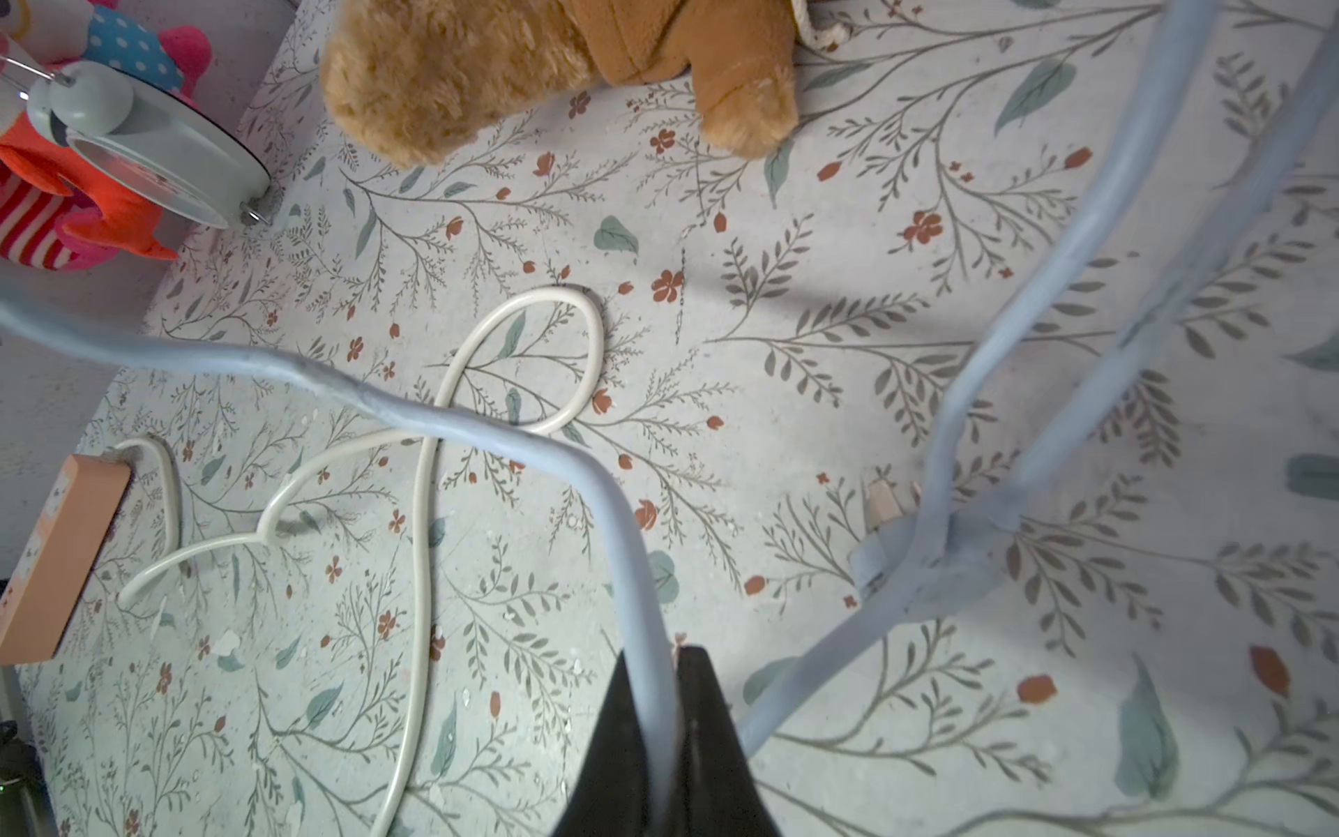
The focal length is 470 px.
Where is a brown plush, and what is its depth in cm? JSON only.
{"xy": [429, 68], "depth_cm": 20.4}
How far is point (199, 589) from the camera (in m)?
0.34
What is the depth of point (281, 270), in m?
0.40
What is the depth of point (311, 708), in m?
0.26
